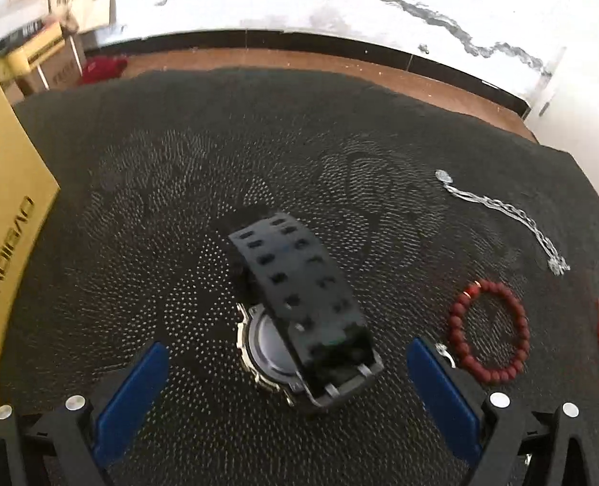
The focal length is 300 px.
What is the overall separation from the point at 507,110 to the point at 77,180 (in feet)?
6.274

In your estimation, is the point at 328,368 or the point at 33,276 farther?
the point at 33,276

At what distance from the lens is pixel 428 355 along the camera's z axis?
0.092 meters

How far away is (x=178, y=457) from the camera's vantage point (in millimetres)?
95

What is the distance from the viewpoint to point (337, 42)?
3.698 ft

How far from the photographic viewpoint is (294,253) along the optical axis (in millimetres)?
83

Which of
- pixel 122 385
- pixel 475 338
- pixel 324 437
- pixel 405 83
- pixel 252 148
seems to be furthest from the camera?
pixel 405 83

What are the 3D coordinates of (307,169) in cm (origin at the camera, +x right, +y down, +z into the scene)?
(0.6, -4.7, 18.3)

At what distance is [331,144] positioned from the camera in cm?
19.8

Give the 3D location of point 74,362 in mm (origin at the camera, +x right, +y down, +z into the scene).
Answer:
(-113, 59, 107)

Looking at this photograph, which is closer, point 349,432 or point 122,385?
point 122,385

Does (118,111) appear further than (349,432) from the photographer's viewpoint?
Yes

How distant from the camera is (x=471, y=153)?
22.3 cm

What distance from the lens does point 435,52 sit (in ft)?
3.617

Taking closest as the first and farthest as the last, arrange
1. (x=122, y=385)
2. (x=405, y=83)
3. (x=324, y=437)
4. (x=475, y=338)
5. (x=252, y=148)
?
(x=122, y=385) → (x=324, y=437) → (x=475, y=338) → (x=252, y=148) → (x=405, y=83)

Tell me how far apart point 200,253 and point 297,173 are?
0.253ft

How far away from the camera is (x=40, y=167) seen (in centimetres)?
12.7

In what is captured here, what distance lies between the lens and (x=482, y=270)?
0.533 ft

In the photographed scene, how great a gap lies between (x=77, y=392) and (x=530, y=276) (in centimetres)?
29.1

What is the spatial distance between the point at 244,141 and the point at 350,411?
0.174 meters

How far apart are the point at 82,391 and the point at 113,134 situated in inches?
7.23

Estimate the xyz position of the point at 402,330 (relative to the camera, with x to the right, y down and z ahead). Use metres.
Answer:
(0.053, 0.044, 0.138)

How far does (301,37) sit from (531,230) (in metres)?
1.325
